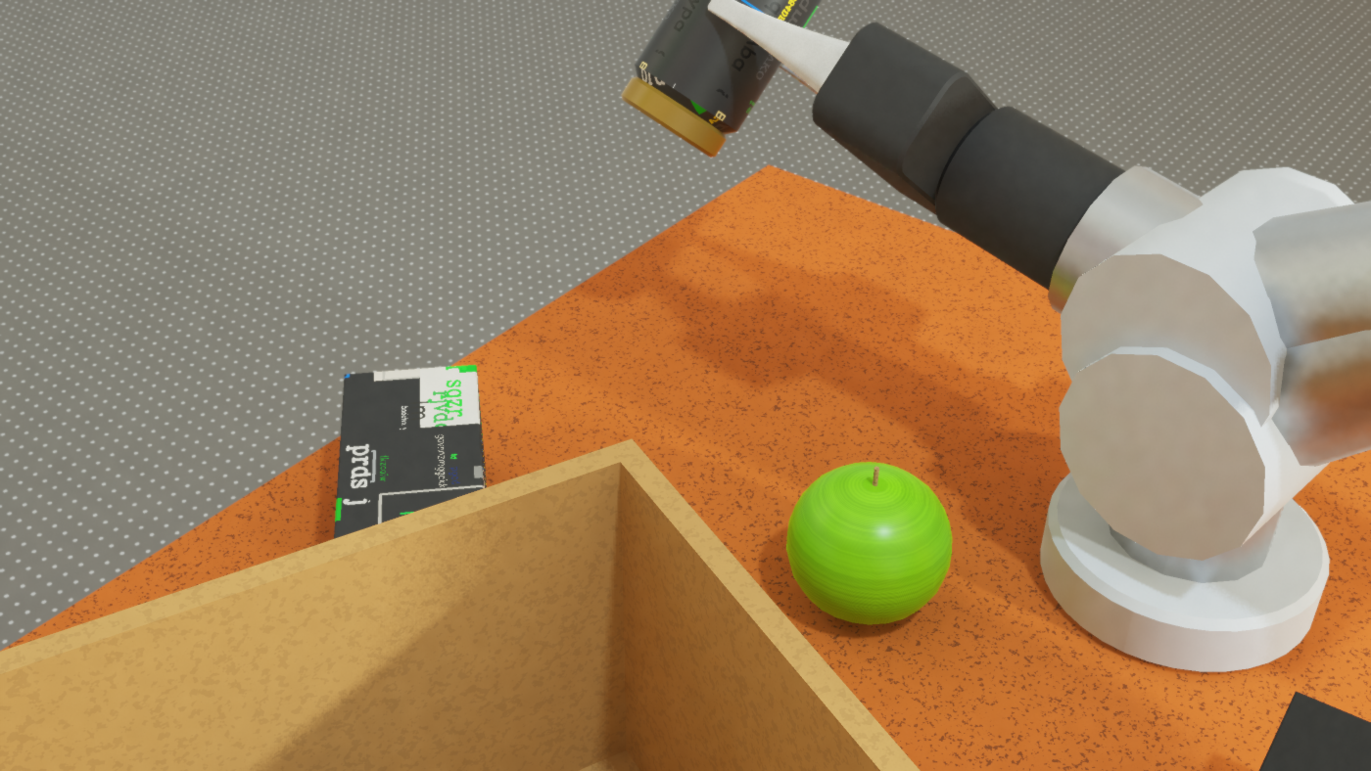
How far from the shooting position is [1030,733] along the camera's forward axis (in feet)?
2.312

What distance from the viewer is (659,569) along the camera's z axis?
0.589 meters

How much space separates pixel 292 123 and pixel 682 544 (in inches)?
92.55

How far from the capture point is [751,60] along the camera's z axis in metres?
0.825

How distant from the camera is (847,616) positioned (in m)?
0.736

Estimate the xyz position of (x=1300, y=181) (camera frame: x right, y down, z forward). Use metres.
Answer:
(0.284, -0.094, 0.707)

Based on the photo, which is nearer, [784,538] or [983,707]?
[983,707]

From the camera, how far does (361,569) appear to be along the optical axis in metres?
0.555

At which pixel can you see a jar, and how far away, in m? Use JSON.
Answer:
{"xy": [706, 70], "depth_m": 0.820}

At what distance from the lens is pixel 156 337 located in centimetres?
219.2

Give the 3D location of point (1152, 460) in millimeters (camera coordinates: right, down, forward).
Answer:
(211, 34, 693)

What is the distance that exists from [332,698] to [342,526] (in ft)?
0.466

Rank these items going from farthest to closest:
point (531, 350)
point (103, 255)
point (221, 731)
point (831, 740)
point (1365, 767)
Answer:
point (103, 255), point (531, 350), point (1365, 767), point (221, 731), point (831, 740)

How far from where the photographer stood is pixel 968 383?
3.041ft

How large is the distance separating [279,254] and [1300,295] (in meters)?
1.963

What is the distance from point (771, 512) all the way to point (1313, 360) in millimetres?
300

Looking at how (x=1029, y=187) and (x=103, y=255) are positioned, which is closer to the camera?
(x=1029, y=187)

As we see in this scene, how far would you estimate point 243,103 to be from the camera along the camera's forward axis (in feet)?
9.209
